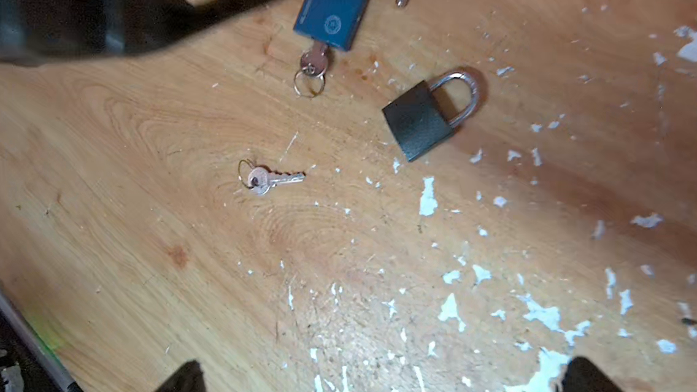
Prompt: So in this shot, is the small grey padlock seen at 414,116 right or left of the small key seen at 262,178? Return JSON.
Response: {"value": "right"}

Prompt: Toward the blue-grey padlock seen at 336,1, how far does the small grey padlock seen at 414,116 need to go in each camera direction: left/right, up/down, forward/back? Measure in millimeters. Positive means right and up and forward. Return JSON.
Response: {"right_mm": -44, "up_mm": 65, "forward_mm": 25}

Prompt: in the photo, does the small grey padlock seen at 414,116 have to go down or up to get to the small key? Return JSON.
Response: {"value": "down"}

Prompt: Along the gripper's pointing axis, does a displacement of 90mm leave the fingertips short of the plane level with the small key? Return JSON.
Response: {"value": true}

